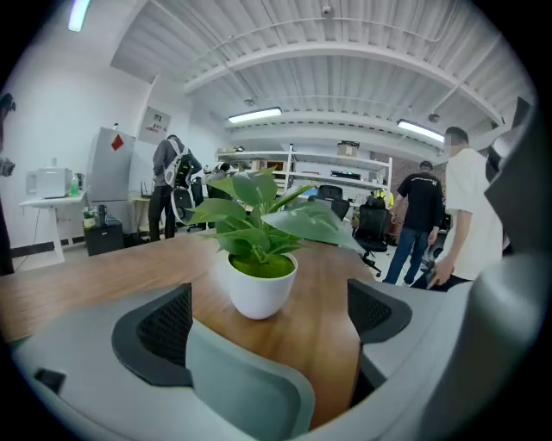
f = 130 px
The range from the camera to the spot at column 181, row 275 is 21cm.
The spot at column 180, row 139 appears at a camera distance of 190cm.
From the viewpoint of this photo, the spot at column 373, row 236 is 191cm away.
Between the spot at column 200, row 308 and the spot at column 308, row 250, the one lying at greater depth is the spot at column 308, row 250.
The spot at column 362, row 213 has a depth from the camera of 203cm.
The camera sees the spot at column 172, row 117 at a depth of 160cm.
